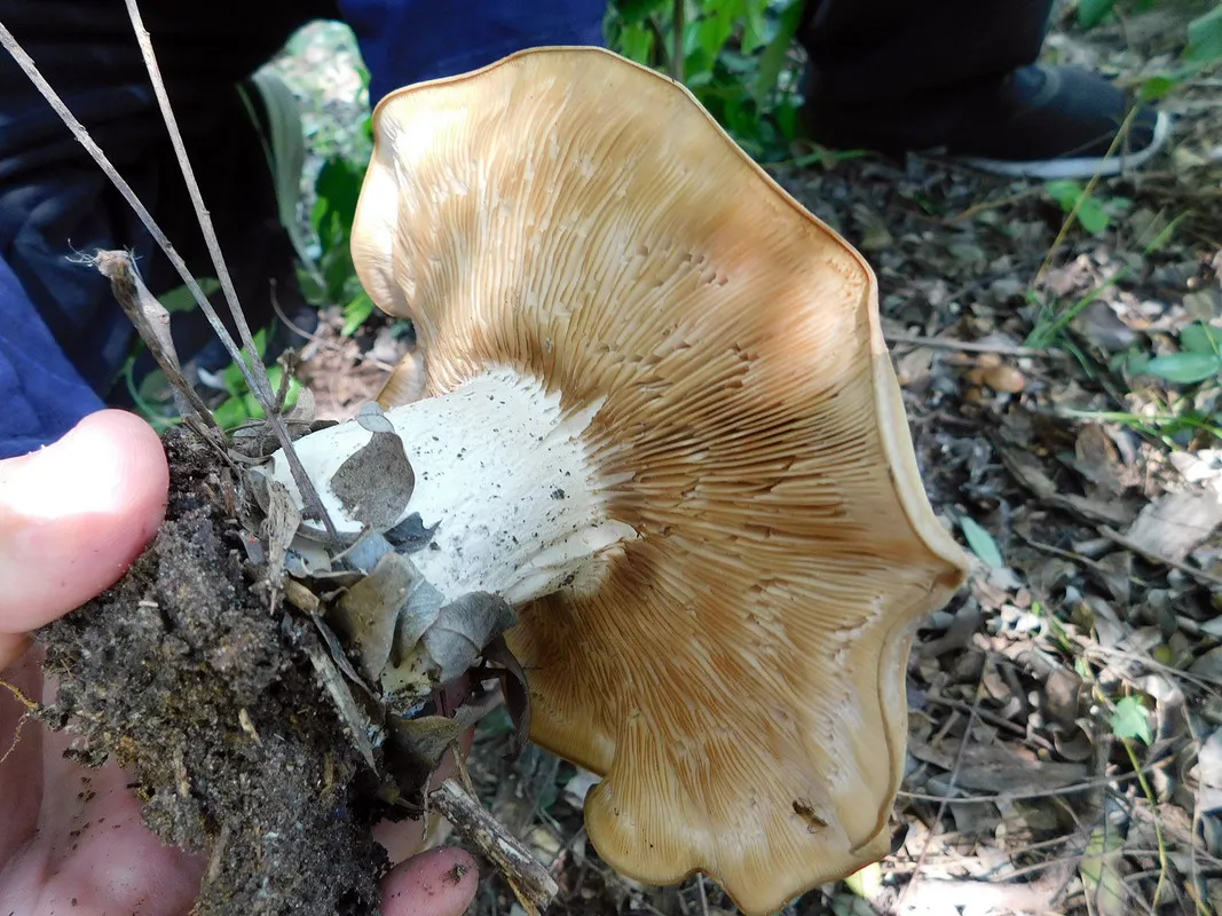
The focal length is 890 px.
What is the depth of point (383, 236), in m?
0.314
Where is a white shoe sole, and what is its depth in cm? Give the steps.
Location: (1080, 163)
Endpoints: (955, 160), (1166, 143)
Span in the image = sqrt((1166 - 955)**2 + (160 - 143)**2) = 212 px
Real span ~ 12.0 cm
Depth = focal length * real span / span in the image = 890 * 12.0 / 212 = 50.4 cm
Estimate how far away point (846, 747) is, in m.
0.238
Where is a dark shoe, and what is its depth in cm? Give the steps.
Location: (1006, 125)
Endpoints: (807, 123), (1169, 127)
Span in the image = sqrt((1169 - 807)**2 + (127 - 123)**2) = 362 px
Real span ~ 20.6 cm
Depth = focal length * real span / span in the image = 890 * 20.6 / 362 = 50.6 cm
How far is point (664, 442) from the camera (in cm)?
25.1
